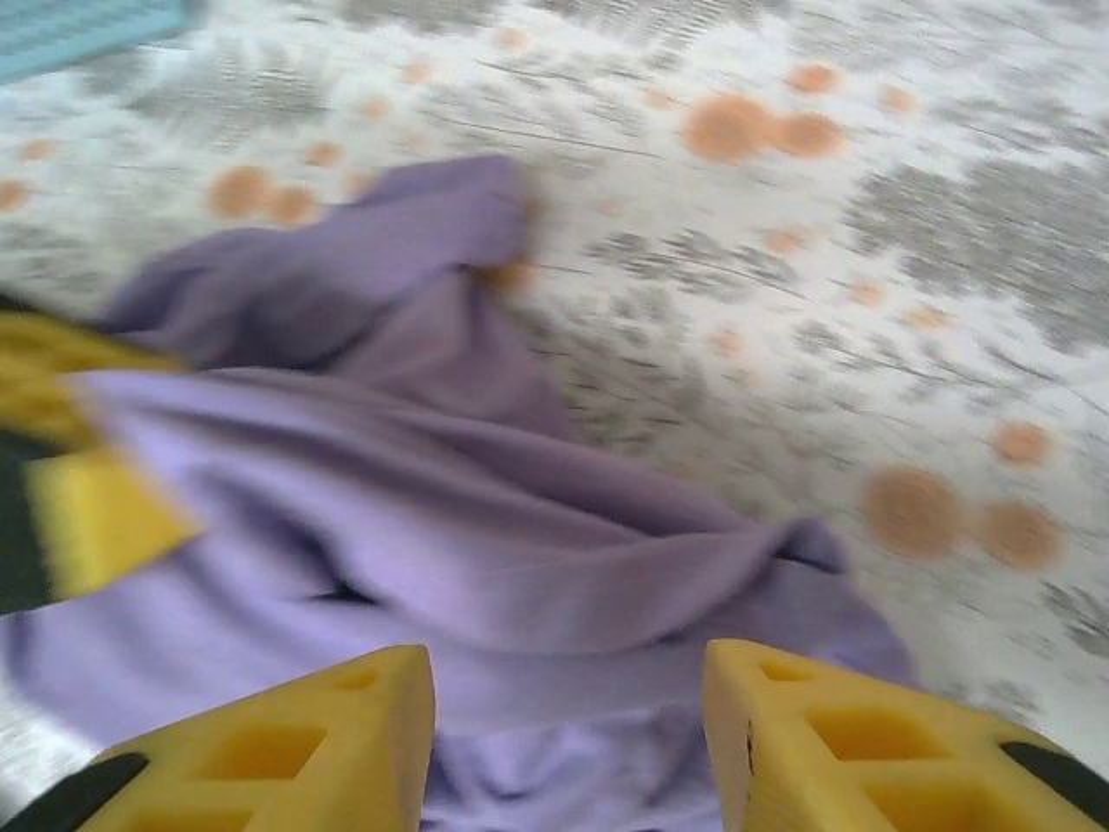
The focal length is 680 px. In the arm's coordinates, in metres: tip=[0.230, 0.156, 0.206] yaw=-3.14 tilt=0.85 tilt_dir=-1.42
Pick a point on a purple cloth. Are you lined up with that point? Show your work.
Purple cloth: at (371, 449)
Where the gripper would land if lowered straight down: (626, 684)
Offset right in the image ≈ -0.050 m
Offset up in the image ≈ 0.050 m
Image right, in the arm's axes = (cos(yaw), sin(yaw)) = (cos(-3.14), sin(-3.14)) = (-1.000, -0.002)
Image up, in the arm's axes = (-sin(yaw), cos(yaw)) = (0.002, -1.000)
Move = offset right × image right + offset up × image up = -0.050 × (-1.000, -0.002) + 0.050 × (0.002, -1.000) = (0.050, -0.050) m
Target = tip + move = (0.230, 0.156) + (0.050, -0.050) = (0.280, 0.106) m
Distance to move = √(0.050² + (-0.050)²) = 0.071 m
Lined up (within 0.02 m)? 0.071 ≥ 0.02, so no
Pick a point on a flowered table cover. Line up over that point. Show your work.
Flowered table cover: at (810, 286)
Where the gripper would land if lowered straight down: (626, 684)
Offset right in the image ≈ 0.089 m
Offset up in the image ≈ 0.177 m
Image right, in the arm's axes = (cos(yaw), sin(yaw)) = (cos(-3.14), sin(-3.14)) = (-1.000, -0.002)
Image up, in the arm's axes = (-sin(yaw), cos(yaw)) = (0.002, -1.000)
Move = offset right × image right + offset up × image up = 0.089 × (-1.000, -0.002) + 0.177 × (0.002, -1.000) = (-0.089, -0.177) m
Target = tip + move = (0.230, 0.156) + (-0.089, -0.177) = (0.141, -0.021) m
Distance to move = √((-0.089)² + (-0.177)²) = 0.198 m
Lined up to begin with (within 0.02 m)? 0.198 ≥ 0.02, so no
